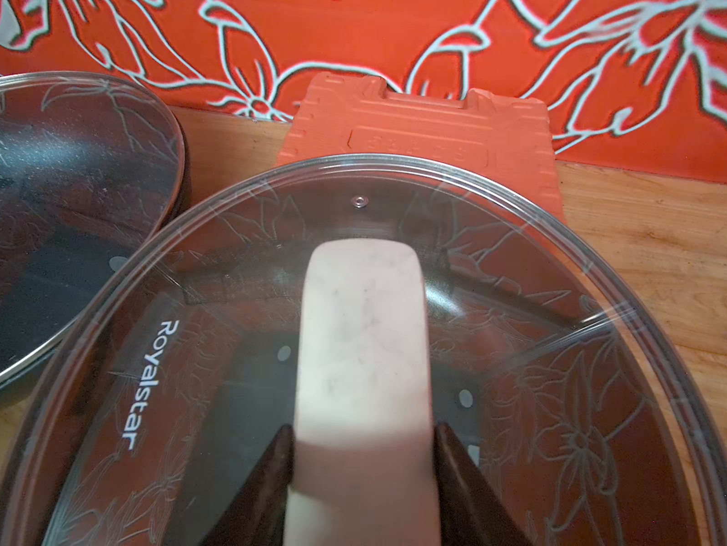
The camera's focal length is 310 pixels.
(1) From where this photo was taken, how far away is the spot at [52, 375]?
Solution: roughly 14.9 cm
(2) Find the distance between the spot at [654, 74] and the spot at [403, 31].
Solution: roughly 25.7 cm
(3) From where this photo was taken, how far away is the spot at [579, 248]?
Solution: roughly 18.1 cm
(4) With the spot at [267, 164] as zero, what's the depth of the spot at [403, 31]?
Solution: roughly -5.6 cm
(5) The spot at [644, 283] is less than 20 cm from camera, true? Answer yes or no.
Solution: no
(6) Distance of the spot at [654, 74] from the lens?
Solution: roughly 30.0 cm
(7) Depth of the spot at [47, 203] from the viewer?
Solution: roughly 31.8 cm
